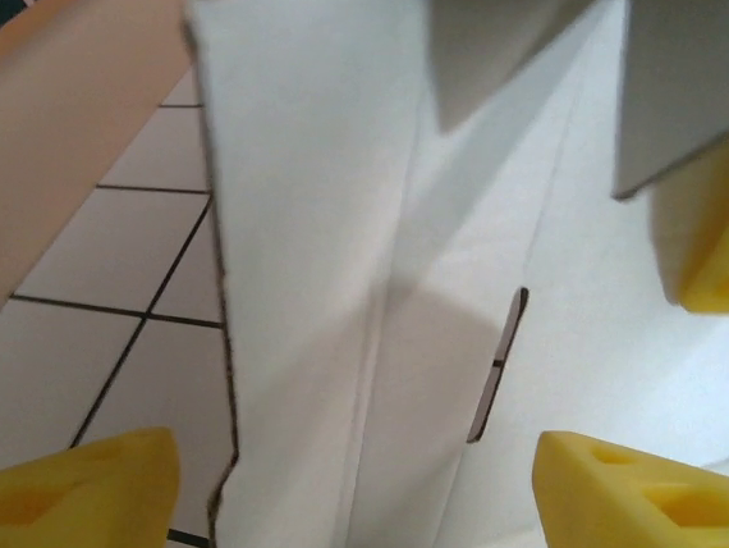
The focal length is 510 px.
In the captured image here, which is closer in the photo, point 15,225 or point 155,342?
point 155,342

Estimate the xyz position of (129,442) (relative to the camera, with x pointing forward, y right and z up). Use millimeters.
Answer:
(84, -40, -29)

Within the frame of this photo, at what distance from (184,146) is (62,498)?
34.7 cm

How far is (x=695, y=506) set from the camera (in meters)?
0.072

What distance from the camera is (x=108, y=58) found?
35.9 centimetres

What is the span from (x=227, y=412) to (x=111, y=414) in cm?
5.9

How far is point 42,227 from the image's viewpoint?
318 mm

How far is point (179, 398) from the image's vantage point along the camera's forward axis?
0.799ft

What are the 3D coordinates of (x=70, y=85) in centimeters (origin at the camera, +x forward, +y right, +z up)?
(33.0, -19.7, 12.7)

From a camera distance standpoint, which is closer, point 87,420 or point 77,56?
point 87,420

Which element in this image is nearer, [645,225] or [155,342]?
[645,225]

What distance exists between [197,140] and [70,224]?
109mm

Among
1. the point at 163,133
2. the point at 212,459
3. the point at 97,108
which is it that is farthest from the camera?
the point at 163,133

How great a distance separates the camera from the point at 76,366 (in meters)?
0.262

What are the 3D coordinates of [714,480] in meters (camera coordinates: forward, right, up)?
(0.072, 0.049, -0.029)

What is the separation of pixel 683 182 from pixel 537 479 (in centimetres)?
6.1

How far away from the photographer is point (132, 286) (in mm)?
294

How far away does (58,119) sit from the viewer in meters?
0.322

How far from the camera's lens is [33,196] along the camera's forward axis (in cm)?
31.0

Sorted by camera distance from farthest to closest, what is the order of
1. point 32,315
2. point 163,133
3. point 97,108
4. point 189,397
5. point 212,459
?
point 163,133
point 97,108
point 32,315
point 189,397
point 212,459

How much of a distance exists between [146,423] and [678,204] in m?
0.231

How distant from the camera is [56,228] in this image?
32.9cm

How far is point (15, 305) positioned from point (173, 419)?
5.54 inches
